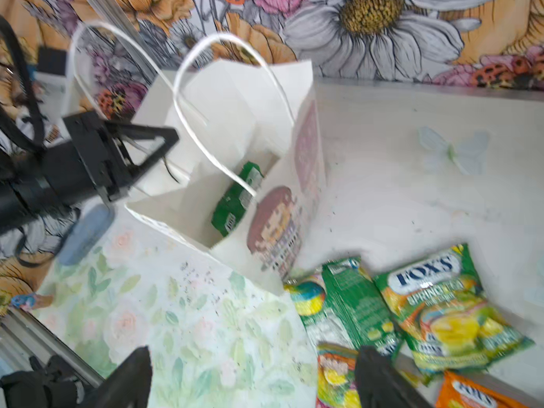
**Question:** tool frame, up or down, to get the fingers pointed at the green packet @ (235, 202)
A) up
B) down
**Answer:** B

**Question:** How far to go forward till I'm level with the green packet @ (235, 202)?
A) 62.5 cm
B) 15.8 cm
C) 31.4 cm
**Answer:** C

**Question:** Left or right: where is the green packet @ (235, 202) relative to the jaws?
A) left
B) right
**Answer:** A

